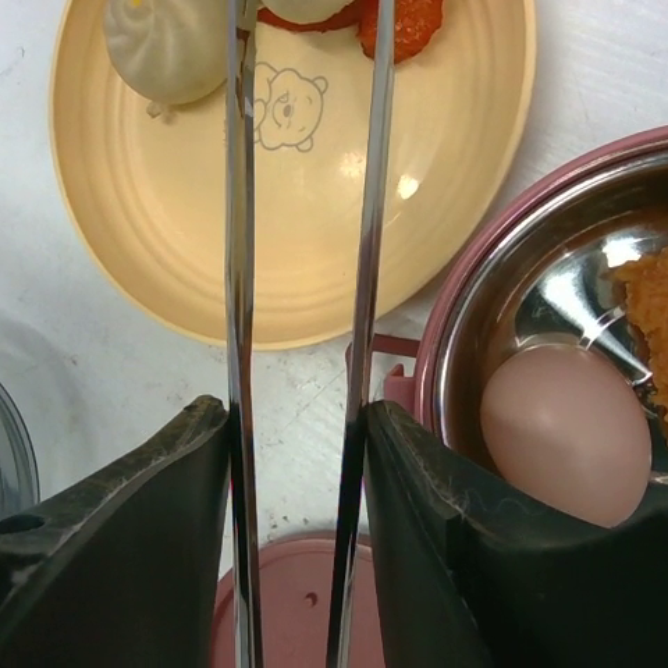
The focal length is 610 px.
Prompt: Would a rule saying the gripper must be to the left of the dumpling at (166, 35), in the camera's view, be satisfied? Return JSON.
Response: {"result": "no"}

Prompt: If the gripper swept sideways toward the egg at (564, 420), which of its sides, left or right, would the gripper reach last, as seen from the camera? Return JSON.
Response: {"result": "right"}

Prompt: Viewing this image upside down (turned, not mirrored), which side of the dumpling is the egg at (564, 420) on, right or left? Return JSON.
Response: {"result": "left"}

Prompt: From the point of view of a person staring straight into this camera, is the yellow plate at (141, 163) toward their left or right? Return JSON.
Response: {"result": "right"}

